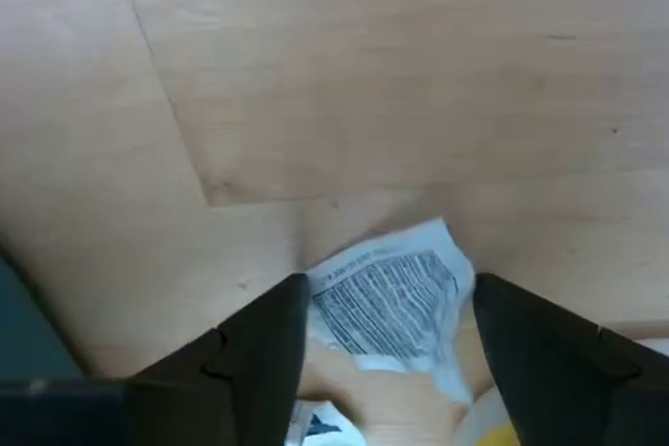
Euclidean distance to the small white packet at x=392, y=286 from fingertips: 0.5 cm
